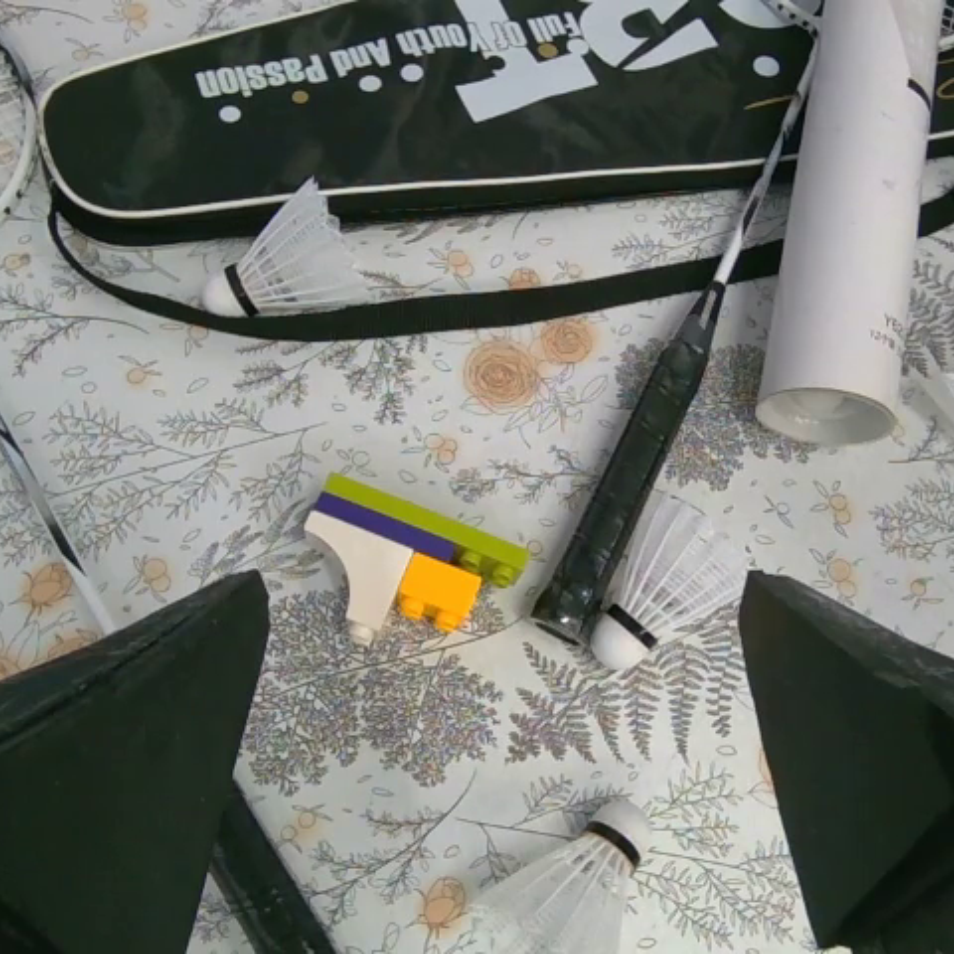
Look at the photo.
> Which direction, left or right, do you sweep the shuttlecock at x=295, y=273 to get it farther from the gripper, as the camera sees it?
left
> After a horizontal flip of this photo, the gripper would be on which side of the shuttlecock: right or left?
left
